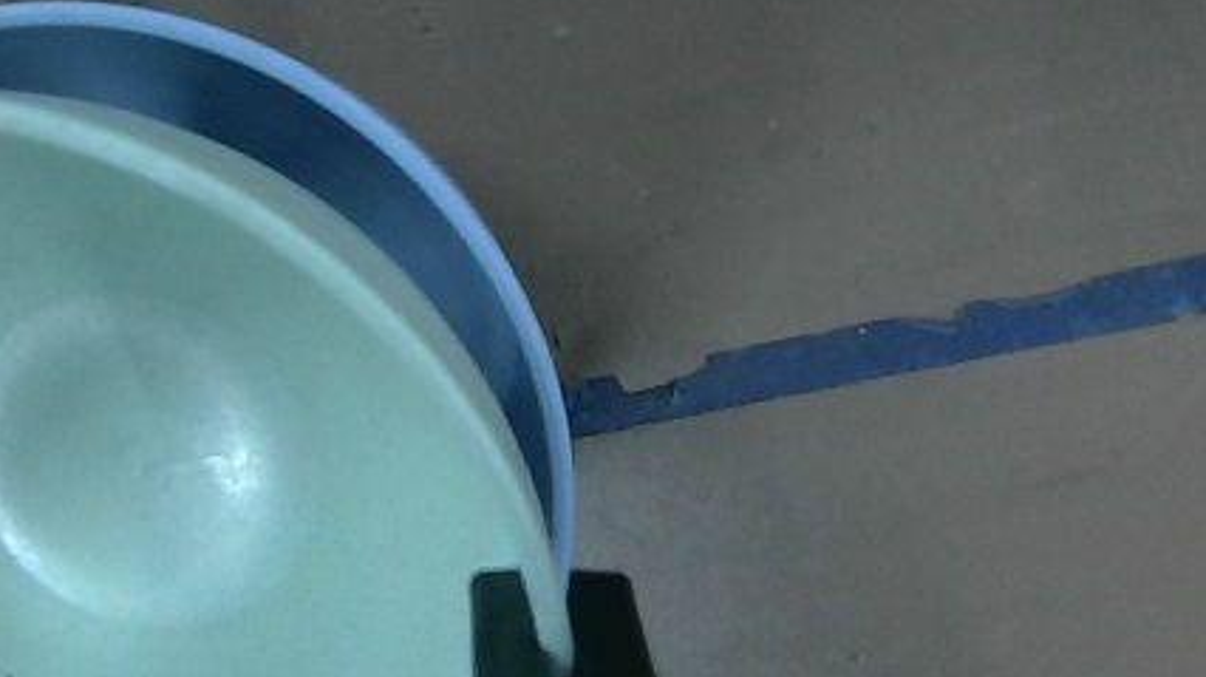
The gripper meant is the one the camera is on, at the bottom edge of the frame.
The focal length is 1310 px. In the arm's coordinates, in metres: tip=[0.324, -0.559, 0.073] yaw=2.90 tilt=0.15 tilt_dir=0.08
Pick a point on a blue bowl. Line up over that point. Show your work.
Blue bowl: at (193, 75)
Going straight down, the gripper lands at: (572, 530)
Gap right in the image ≈ -0.062 m
Gap up in the image ≈ 0.068 m
Image right, in the arm's axes = (cos(yaw), sin(yaw)) = (cos(2.90), sin(2.90)) = (-0.971, 0.239)
Image up, in the arm's axes = (-sin(yaw), cos(yaw)) = (-0.239, -0.971)
Move = gap right × image right + gap up × image up = -0.062 × (-0.971, 0.239) + 0.068 × (-0.239, -0.971) = (0.044, -0.081) m
Target = tip + move = (0.324, -0.559) + (0.044, -0.081) = (0.368, -0.640) m
Length of the move = √(0.044² + (-0.081)²) = 0.092 m
Already lined up (within 0.02 m)? 0.092 ≥ 0.02, so no
